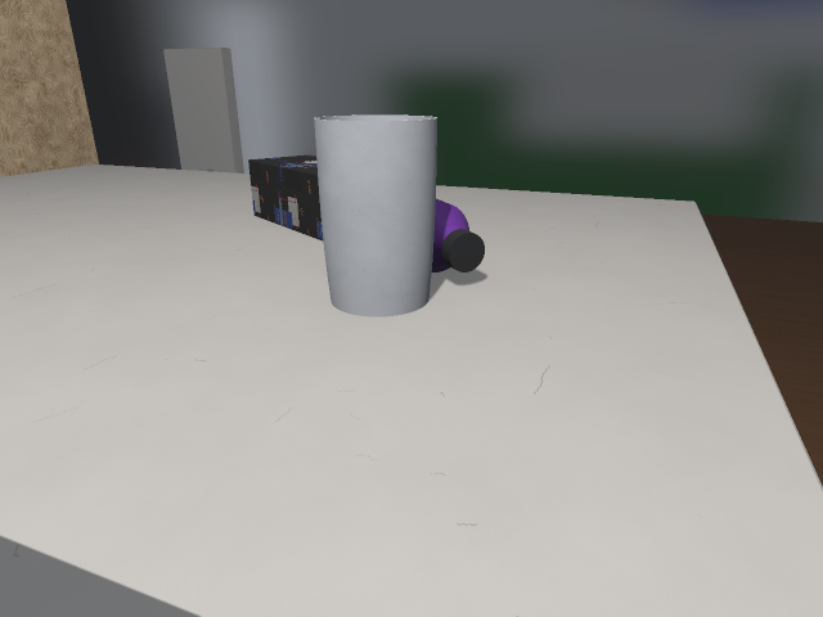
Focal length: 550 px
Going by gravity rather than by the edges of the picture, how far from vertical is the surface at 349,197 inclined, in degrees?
1
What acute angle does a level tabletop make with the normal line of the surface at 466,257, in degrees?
0
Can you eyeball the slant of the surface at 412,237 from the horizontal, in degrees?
88
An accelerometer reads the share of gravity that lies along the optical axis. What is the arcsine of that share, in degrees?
22
